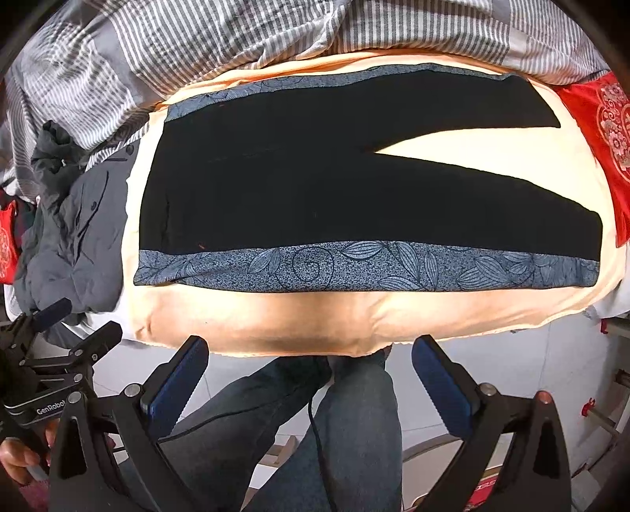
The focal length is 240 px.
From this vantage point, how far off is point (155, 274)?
It's about 32.9 cm away.
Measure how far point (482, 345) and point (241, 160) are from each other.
Around 103.0 cm, point to point.
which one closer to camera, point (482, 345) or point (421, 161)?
It's point (421, 161).
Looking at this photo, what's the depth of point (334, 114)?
Around 32.2 cm.
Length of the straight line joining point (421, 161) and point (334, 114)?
approx 15.2 cm
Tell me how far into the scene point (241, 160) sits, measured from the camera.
Its depth is about 32.8 cm.
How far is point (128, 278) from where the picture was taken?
Roughly 35.4 cm.
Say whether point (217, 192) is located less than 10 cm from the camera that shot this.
no
